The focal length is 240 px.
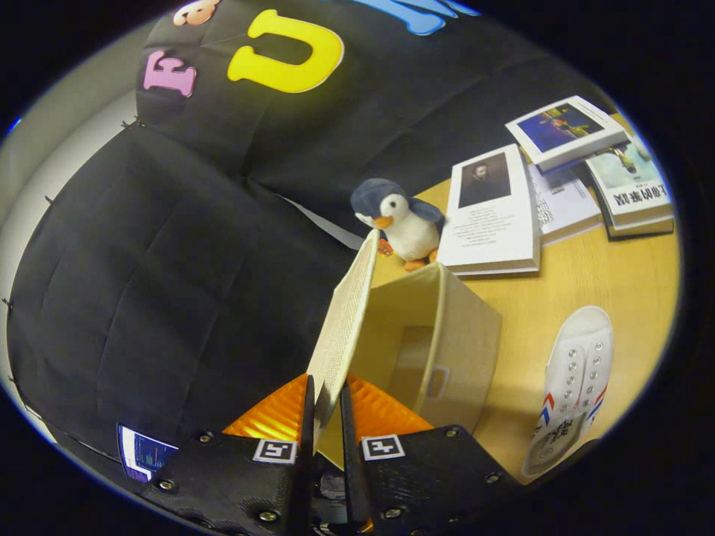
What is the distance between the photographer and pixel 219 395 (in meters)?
0.722

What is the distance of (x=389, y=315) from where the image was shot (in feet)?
1.344

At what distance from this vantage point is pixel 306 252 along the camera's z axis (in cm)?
108.1

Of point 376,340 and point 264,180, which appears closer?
point 376,340

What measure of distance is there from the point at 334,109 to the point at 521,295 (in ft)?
2.250

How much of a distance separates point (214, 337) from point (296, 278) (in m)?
0.454

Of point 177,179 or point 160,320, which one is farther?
point 177,179

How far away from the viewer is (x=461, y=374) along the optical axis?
21.2 centimetres

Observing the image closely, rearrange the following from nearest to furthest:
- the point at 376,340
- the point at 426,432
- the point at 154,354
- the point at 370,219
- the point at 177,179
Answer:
the point at 426,432
the point at 376,340
the point at 370,219
the point at 154,354
the point at 177,179

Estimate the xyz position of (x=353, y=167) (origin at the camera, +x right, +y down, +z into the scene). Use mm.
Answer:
(-5, -395, 778)

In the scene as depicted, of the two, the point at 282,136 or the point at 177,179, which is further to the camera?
the point at 177,179

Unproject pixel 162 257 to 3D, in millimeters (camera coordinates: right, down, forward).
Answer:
(-751, -59, 733)

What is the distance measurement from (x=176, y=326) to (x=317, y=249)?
2.374ft

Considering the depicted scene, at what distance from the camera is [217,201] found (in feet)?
2.943

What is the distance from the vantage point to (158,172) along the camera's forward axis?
2.465 feet

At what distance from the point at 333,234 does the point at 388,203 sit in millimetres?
808

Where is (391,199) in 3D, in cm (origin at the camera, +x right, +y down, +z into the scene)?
(6.1, -13.4, 40.5)

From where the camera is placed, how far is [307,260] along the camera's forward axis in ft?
3.537

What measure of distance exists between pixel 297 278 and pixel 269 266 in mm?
136

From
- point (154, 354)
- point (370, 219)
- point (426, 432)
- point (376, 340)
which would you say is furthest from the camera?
point (154, 354)

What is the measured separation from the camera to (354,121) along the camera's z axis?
586 mm

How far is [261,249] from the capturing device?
981 millimetres

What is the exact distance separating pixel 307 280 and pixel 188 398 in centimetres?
78.6
